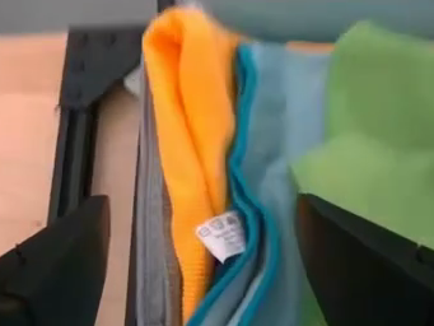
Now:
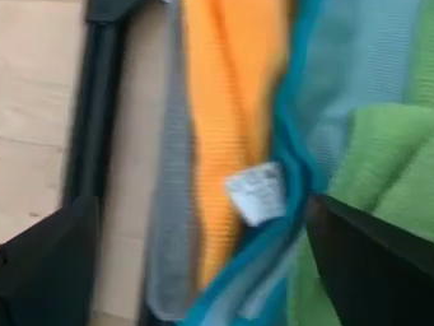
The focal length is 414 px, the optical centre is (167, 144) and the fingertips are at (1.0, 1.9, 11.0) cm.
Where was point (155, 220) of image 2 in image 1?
[137, 274]
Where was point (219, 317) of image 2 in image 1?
out of view
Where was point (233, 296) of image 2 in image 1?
[213, 324]
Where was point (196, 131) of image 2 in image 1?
[168, 190]
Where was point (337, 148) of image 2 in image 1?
[281, 197]
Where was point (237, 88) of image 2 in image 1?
[199, 154]
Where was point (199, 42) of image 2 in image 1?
[166, 122]
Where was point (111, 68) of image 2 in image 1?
[85, 146]
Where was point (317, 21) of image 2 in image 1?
[254, 101]
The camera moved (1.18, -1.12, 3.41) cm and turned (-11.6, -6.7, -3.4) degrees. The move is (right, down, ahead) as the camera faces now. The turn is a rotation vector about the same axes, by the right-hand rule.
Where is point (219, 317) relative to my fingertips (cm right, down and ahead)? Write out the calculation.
In image 1: out of view, so can't triangulate
Estimated depth: about 13.7 cm
Right of the camera = (x - centre x) * depth / focal length = (219 - 167) * 13.7 / 414 = 1.7 cm
Down from the camera = (y - centre y) * depth / focal length = (317 - 144) * 13.7 / 414 = 5.7 cm
Offset = (right, down, depth) - fingertips = (1.7, 5.7, 13.7) - (1.0, 1.9, 11.0) = (0.7, 3.8, 2.7) cm
Between the fingers? no
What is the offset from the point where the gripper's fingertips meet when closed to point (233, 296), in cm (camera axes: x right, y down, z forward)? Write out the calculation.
In image 1: (213, 324)
Lens distortion: small
Corrected for the turn = (213, 324) rotated by (11.6, 6.7, 3.4) degrees = (250, 237)
Parallax in y = 237 - 296 = -59 px
Pixels from centre = 237 - 144 = 93 px
Depth = (focal length * move down - pixels from centre * move ahead) / parallax = (414 * (-1.12) - 93 * 3.41) / (-59) = (-463.68 - 317.13) / (-59) = -780.81 / (-59) = 13.2 cm
Right of the camera = (x - centre x) * depth / focal length = (233 - 167) * 13.2 / 414 = 2.1 cm
Down from the camera = (y - centre y) * depth / focal length = (296 - 144) * 13.2 / 414 = 4.8 cm
Offset = (right, down, depth) - fingertips = (2.1, 4.8, 13.2) - (1.0, 1.9, 11.0) = (1.1, 2.9, 2.2) cm
Between the fingers? no
